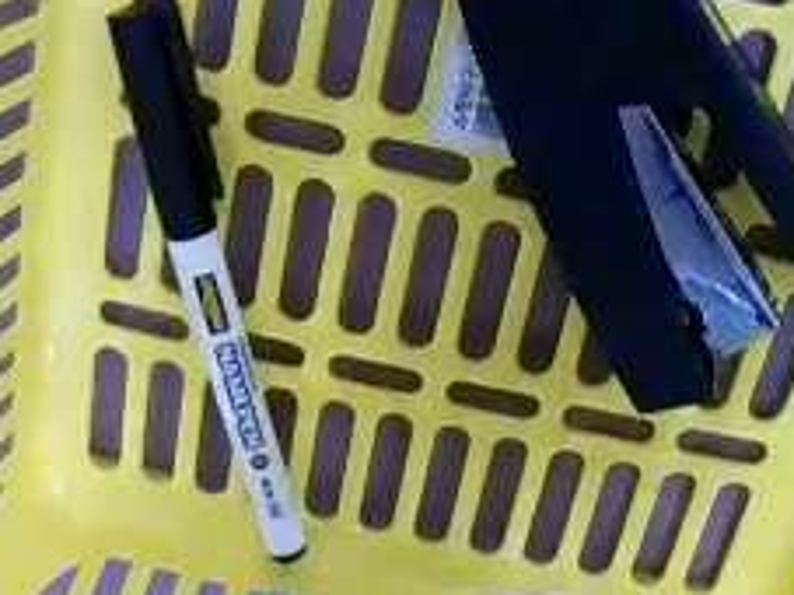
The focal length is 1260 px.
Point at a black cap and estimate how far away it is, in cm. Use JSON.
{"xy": [169, 106], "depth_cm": 24.8}
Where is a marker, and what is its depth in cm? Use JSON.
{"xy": [145, 36], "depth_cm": 24.3}
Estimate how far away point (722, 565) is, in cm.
31.2
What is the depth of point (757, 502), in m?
0.30
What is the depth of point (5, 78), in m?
0.23
